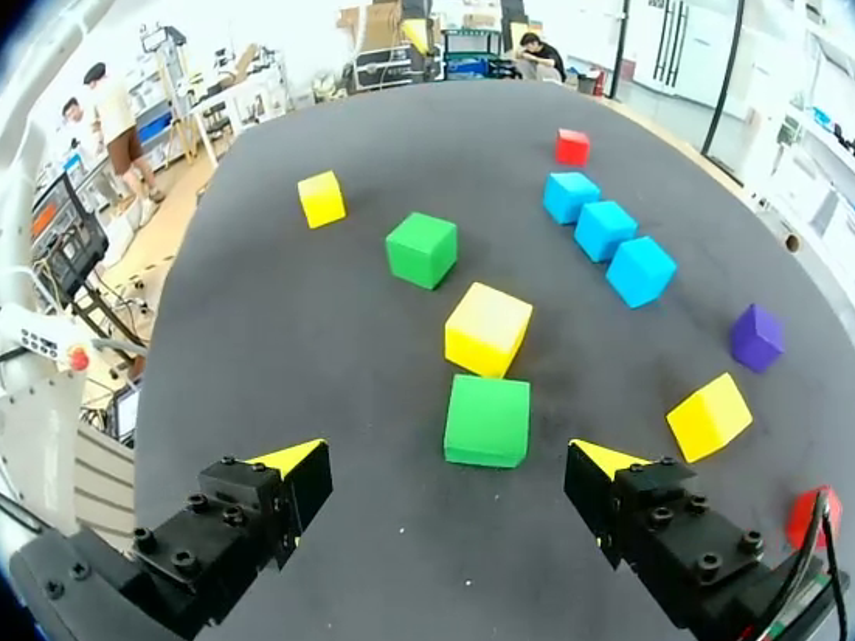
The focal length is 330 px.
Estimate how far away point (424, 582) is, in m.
0.104
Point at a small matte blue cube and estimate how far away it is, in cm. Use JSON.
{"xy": [641, 270], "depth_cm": 16.8}
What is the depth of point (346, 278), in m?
0.199
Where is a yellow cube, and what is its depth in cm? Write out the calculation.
Position in the image: (486, 326)
Endpoints: (451, 315), (519, 346)
Apparent span = sqrt((519 - 451)**2 + (346 - 315)**2) = 75 px
Physical span ~ 3.2 cm
Distance from the camera = focal length * physical span / apparent span = 330 * 3.2 / 75 = 14.1 cm
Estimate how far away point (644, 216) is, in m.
0.250
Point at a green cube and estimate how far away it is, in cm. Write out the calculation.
Position in the image: (489, 407)
Endpoints: (446, 417), (528, 427)
Apparent span = sqrt((528 - 446)**2 + (427 - 417)**2) = 83 px
Physical span ~ 3.0 cm
Distance from the camera = focal length * physical span / apparent span = 330 * 3.0 / 83 = 11.9 cm
